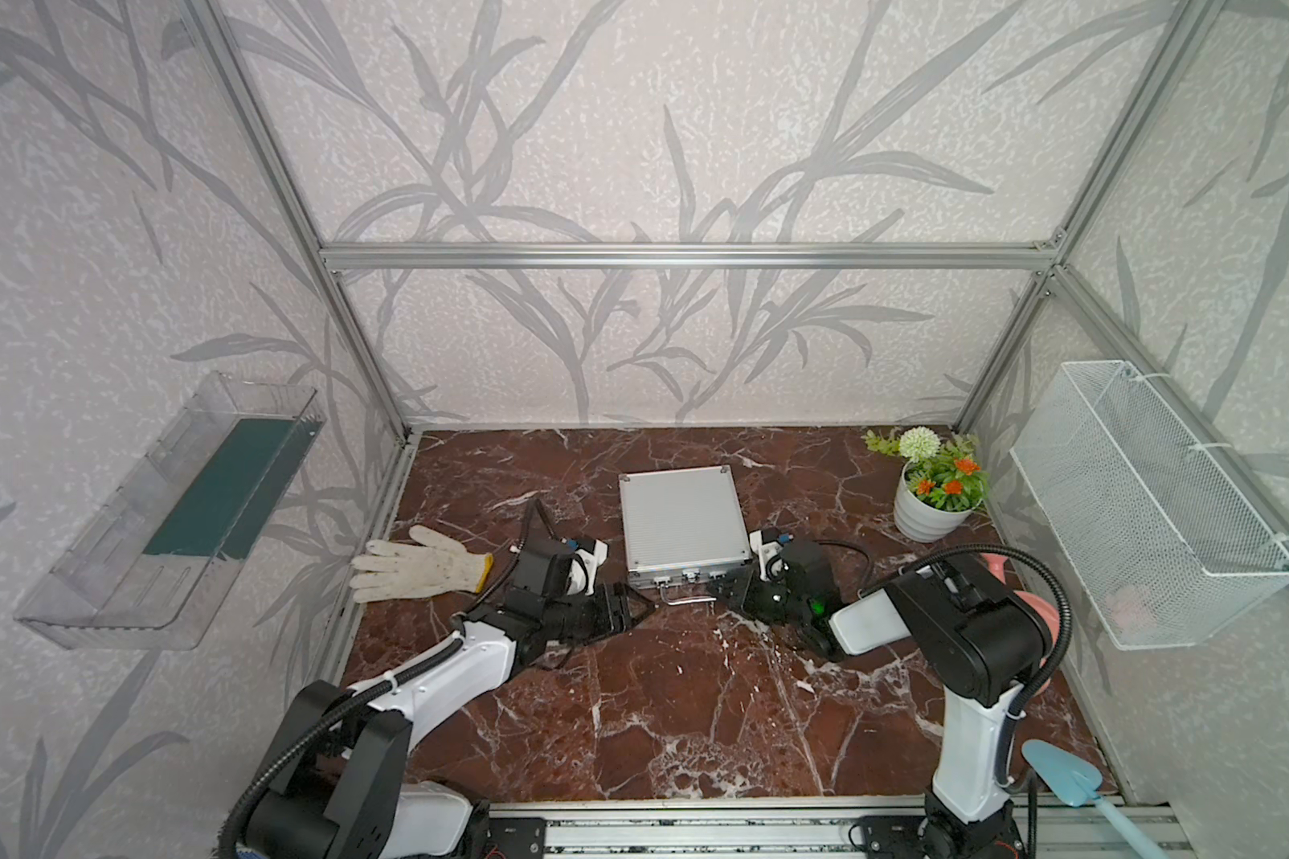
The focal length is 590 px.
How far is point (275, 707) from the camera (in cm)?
88.1
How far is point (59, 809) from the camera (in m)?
0.57
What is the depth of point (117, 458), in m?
0.63
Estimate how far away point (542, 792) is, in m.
0.80
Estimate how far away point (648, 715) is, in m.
0.86
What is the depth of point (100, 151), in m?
0.60
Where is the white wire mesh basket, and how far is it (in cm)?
(1184, 568), 61.9 cm
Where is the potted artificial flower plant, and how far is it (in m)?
(943, 483), 0.938 m
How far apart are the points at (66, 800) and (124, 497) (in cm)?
29.8
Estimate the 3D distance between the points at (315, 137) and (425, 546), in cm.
64.0
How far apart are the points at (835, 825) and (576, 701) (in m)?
0.39
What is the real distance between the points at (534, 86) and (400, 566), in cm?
76.8
